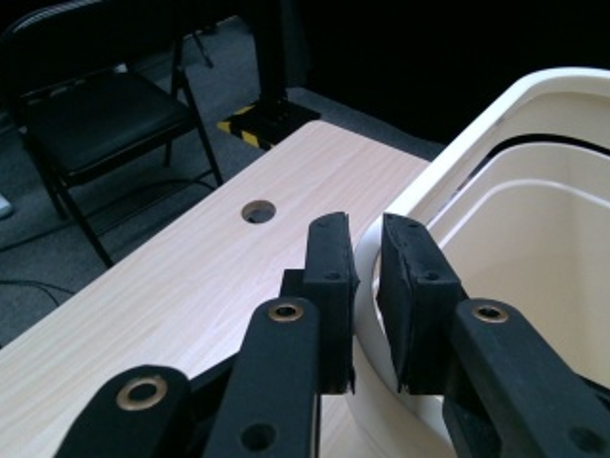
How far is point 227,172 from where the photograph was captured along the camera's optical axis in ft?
5.55

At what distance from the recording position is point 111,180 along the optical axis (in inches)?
65.19

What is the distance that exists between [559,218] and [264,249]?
1.312 feet

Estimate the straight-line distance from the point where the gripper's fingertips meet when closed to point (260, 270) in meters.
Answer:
0.43

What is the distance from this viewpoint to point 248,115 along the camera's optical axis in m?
1.90

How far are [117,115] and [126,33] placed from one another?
0.26 m

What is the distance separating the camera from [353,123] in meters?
1.76

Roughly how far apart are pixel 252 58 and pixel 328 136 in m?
1.90

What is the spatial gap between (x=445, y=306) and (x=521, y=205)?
155 mm

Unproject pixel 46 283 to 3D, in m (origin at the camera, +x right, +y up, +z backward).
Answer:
(-0.809, -0.170, -1.341)

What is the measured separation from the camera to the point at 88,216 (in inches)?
60.02

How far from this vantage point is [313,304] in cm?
7.7

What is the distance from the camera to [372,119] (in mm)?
1760

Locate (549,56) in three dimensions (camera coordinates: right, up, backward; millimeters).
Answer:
(642, 453, -1041)

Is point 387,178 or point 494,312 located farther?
point 387,178

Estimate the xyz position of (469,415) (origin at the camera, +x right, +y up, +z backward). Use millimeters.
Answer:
(27, -30, -66)

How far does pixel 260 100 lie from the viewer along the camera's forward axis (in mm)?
1874

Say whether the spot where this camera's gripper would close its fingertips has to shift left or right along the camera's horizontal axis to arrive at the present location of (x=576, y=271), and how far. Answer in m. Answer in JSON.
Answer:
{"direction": "right", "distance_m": 0.127}

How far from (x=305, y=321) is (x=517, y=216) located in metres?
0.17

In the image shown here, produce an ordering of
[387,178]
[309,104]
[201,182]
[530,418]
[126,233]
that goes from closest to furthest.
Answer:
[530,418] → [387,178] → [126,233] → [201,182] → [309,104]

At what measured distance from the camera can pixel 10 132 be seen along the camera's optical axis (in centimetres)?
196.2

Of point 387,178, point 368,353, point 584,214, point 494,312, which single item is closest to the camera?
point 494,312

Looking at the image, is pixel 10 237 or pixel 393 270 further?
pixel 10 237

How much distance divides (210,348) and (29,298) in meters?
1.12

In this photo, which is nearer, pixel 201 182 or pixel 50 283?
pixel 50 283

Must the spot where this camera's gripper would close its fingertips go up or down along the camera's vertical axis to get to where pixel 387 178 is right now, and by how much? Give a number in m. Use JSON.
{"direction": "up", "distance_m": 0.087}

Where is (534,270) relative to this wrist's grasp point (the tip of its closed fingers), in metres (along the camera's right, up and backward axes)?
(0.108, -0.015, -0.104)
